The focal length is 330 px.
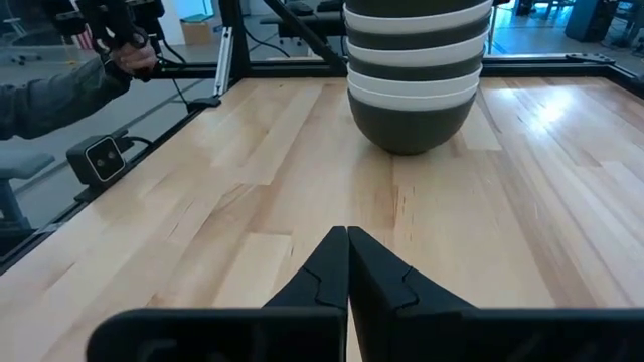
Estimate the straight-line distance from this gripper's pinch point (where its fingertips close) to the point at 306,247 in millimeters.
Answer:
189

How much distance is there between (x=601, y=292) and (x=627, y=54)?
16.211 feet

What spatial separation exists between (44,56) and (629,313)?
20.395 feet

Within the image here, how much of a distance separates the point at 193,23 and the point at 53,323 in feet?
18.420

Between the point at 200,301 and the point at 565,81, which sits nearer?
the point at 200,301

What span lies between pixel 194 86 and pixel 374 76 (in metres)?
0.525

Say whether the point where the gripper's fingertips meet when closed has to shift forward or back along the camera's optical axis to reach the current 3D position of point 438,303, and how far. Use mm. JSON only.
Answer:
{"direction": "back", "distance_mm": 49}

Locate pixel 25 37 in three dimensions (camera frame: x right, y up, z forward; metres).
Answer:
(-4.198, 2.081, 4.623)

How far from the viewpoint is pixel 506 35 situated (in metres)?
4.558

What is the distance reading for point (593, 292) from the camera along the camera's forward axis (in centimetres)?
24.0

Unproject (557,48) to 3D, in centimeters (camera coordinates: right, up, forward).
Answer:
(288.7, 163.5, 391.9)

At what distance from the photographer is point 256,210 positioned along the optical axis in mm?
340

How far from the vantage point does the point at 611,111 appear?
48.4cm

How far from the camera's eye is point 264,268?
0.275 metres

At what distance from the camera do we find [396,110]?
1.117 feet

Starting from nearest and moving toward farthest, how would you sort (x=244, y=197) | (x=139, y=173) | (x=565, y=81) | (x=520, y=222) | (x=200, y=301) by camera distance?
(x=200, y=301)
(x=520, y=222)
(x=244, y=197)
(x=139, y=173)
(x=565, y=81)

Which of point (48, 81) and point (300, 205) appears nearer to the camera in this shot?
point (300, 205)

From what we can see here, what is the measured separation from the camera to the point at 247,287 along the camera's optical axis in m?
0.261

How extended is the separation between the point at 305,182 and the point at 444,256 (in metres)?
0.171

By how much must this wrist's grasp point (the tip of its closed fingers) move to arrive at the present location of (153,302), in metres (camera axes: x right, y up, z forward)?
(-0.140, -0.074, 0.144)

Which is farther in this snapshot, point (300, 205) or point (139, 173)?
point (139, 173)

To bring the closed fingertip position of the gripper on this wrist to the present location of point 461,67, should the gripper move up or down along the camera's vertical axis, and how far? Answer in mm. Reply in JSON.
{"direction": "up", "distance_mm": 132}

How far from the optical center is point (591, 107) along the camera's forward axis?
501 mm

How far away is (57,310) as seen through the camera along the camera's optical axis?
25.2cm

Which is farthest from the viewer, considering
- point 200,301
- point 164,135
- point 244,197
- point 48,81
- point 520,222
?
point 48,81

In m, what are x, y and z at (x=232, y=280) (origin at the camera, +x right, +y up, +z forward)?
(-0.071, -0.079, 0.267)

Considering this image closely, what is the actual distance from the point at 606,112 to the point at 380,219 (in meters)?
0.430
